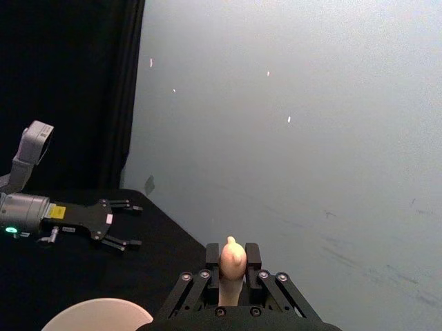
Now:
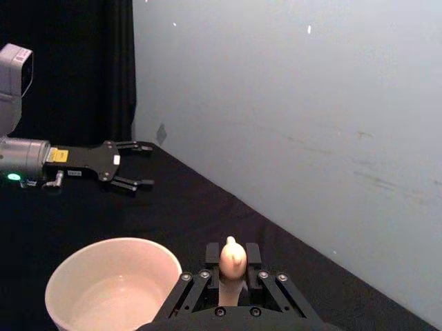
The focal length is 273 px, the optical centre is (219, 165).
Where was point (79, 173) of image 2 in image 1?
[73, 229]
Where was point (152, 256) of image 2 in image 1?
[132, 318]
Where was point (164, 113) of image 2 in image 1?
[154, 166]
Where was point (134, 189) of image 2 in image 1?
[122, 249]
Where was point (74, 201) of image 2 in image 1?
[59, 250]
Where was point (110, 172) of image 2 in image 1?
[102, 230]
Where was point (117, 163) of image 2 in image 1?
[110, 222]
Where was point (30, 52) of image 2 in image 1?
[51, 127]
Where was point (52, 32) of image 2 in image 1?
[60, 84]
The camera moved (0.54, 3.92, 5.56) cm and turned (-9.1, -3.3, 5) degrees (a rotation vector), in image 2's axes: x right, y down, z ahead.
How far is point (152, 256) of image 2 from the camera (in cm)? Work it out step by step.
Same point in image 1: (132, 318)
Lens distortion: small
Corrected for the turn = (132, 318) rotated by (9.1, 3.3, -5) degrees = (165, 269)
Disparity in x = 165 - 152 = 13 px
Pixels from centre = 165 - 219 = -54 px
Depth = (focal length · move right - pixels from centre · move ahead) / disparity = (273 · 0.54 - (-54) · 5.56) / 13 = (147.42 - (-300.24)) / 13 = 447.66 / 13 = 34.4 cm
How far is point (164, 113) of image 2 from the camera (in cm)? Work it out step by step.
Same point in image 1: (154, 166)
Lens distortion: small
Corrected for the turn = (154, 166) rotated by (9.1, 3.3, -5) degrees = (168, 128)
Disparity in y = 128 - 113 = 15 px
Pixels from centre = 128 - 165 = -37 px
Depth = (focal length · move down - pixels from centre · move ahead) / disparity = (273 · 3.92 - (-37) · 5.56) / 15 = (1070.16 - (-205.72)) / 15 = 1275.88 / 15 = 85.1 cm
